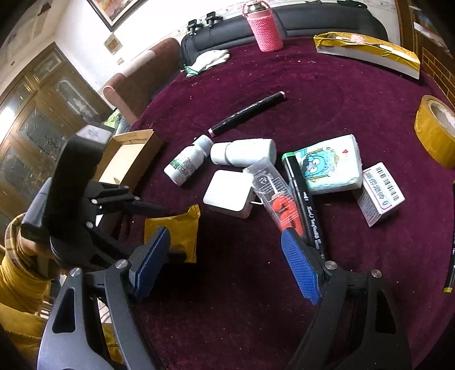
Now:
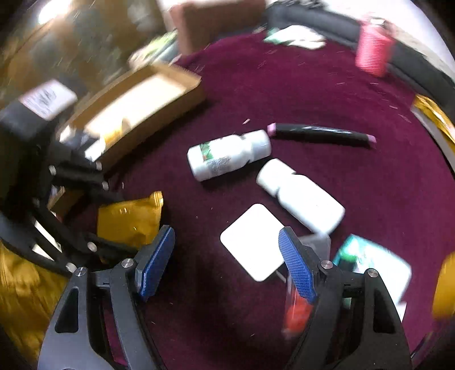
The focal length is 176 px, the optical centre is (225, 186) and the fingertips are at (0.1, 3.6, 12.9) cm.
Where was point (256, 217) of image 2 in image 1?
[221, 177]
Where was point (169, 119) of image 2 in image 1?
[146, 165]
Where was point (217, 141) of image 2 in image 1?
[178, 155]
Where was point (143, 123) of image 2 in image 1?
[129, 173]
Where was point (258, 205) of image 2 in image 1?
[218, 171]
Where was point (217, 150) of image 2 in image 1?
[180, 159]
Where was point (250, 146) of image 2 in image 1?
[199, 145]
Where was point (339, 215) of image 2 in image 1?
[270, 144]
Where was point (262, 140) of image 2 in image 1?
[205, 138]
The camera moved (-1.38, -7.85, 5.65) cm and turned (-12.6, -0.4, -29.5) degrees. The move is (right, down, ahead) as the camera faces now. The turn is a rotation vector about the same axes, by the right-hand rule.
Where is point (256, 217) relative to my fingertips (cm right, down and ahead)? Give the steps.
Match in image 1: (221, 177)
Lens distortion: small
Corrected for the turn = (221, 177) rotated by (12.6, 0.4, 29.5) degrees = (237, 138)
Parallax in y = 138 - 217 = -79 px
Pixels from centre = 138 - 186 = -48 px
Depth = (focal length × move down - pixels from centre × move ahead) / parallax = (176 × (-7.85) - (-48) × 5.65) / (-79) = (-1381.6 - (-271.2)) / (-79) = -1110.4 / (-79) = 14.1 cm
Right of the camera = (x - centre x) × depth / focal length = (256 - 225) × 14.1 / 176 = 2.5 cm
Down from the camera = (y - centre y) × depth / focal length = (217 - 186) × 14.1 / 176 = 2.5 cm
From the fingertips = (right, down, depth) - fingertips = (2.5, 2.5, 14.1) - (0.1, 3.6, 12.9) = (2.4, -1.1, 1.2) cm
Would the fingertips close on that exact spot? maybe
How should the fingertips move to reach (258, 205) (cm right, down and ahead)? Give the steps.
Match in image 1: (218, 171)
Lens distortion: small
Corrected for the turn = (218, 171) rotated by (12.6, 0.4, 29.5) degrees = (238, 131)
Parallax in y = 131 - 205 = -74 px
Pixels from centre = 131 - 186 = -55 px
Depth = (focal length × move down - pixels from centre × move ahead) / parallax = (176 × (-7.85) - (-55) × 5.65) / (-74) = (-1381.6 - (-310.75)) / (-74) = -1070.85 / (-74) = 14.5 cm
Right of the camera = (x - centre x) × depth / focal length = (258 - 225) × 14.5 / 176 = 2.7 cm
Down from the camera = (y - centre y) × depth / focal length = (205 - 186) × 14.5 / 176 = 1.6 cm
From the fingertips = (right, down, depth) - fingertips = (2.7, 1.6, 14.5) - (0.1, 3.6, 12.9) = (2.6, -2.0, 1.6) cm
Would the fingertips close on that exact spot? no
